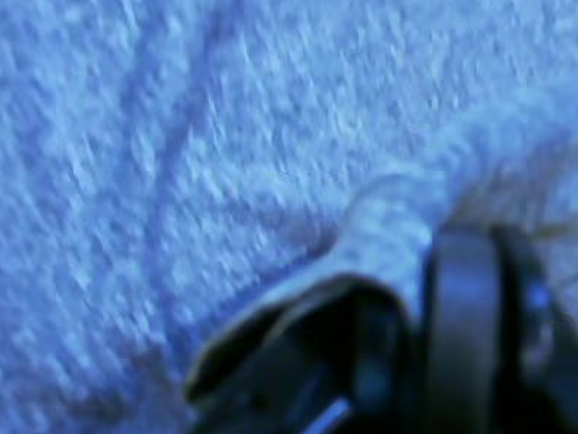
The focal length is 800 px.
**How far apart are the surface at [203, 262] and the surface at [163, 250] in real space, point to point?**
Straight line: 1.0 centimeters.

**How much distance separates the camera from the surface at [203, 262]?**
The depth is 21.7 centimeters.

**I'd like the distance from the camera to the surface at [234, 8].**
I'd say 23.6 centimeters.

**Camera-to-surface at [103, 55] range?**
Looks like 21.7 centimeters.

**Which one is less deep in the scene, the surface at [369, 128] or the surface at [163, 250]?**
I'd say the surface at [163, 250].

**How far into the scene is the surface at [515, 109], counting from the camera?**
The surface at [515, 109] sits about 26.9 centimeters away.

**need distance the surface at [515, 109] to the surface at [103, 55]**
Just about 13.1 centimeters.

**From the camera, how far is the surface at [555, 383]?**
Roughly 8.7 centimeters.

